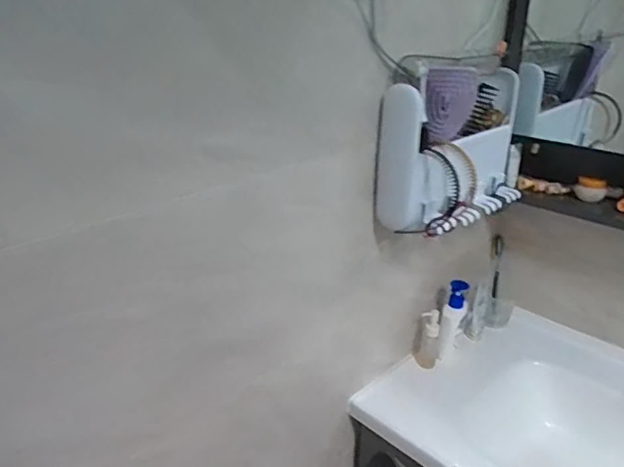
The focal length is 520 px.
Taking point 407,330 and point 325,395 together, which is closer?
point 325,395

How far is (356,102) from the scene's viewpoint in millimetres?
721

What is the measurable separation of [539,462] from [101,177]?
955 millimetres

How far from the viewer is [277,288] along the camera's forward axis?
2.331 ft

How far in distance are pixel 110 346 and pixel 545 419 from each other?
0.850 metres

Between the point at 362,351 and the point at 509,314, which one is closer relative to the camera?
the point at 362,351

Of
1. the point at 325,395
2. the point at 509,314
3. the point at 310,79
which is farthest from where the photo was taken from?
the point at 509,314

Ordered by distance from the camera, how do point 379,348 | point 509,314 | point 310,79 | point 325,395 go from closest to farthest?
point 310,79 < point 325,395 < point 379,348 < point 509,314

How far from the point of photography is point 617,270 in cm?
107.7

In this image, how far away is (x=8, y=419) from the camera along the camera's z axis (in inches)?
19.74

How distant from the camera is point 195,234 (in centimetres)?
59.4

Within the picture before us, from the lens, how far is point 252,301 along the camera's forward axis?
2.256 ft

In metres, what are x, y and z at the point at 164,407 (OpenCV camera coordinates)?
(-0.180, 0.213, 0.631)

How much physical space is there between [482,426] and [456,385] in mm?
90

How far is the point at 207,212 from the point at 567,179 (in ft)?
2.586

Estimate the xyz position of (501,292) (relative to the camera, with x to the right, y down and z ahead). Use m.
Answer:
(0.436, 0.135, 1.194)

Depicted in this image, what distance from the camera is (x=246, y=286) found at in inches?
26.56

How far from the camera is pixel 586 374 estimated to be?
1009 mm

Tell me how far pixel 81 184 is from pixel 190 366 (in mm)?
302

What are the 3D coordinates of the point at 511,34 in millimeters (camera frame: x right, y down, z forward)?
(361, -361, 935)

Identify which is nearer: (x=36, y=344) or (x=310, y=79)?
(x=36, y=344)

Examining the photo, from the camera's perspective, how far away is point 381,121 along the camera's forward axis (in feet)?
2.528

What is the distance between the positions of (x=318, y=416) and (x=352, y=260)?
10.87 inches
